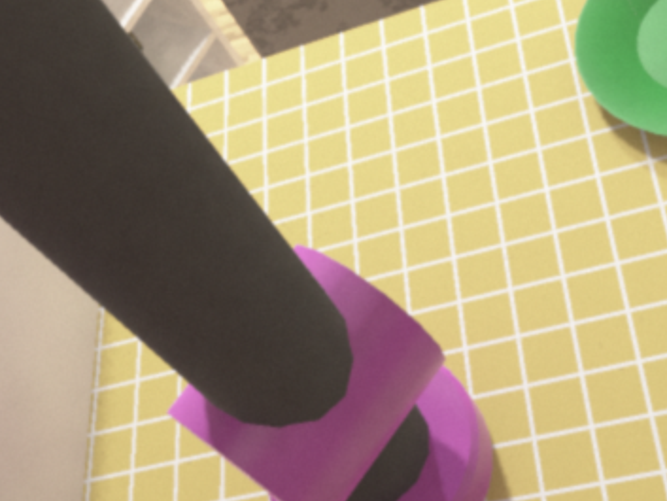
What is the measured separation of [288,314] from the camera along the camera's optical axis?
52.4cm

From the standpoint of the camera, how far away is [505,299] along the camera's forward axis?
0.762 m

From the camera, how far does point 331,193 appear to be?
2.832 feet

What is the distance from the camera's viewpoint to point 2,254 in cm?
79.2

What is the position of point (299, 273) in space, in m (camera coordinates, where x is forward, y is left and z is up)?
(0.536, 0.016, -0.010)

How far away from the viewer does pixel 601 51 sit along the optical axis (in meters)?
0.816

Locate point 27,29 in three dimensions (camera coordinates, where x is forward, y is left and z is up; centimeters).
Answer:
(34.9, 9.2, 6.6)

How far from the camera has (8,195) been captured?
399 millimetres

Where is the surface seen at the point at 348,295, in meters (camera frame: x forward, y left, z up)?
(0.598, -0.008, -0.023)

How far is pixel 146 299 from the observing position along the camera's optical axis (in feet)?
1.519

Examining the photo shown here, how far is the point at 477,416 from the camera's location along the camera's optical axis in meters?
0.696

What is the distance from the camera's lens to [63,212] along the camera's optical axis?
16.03 inches
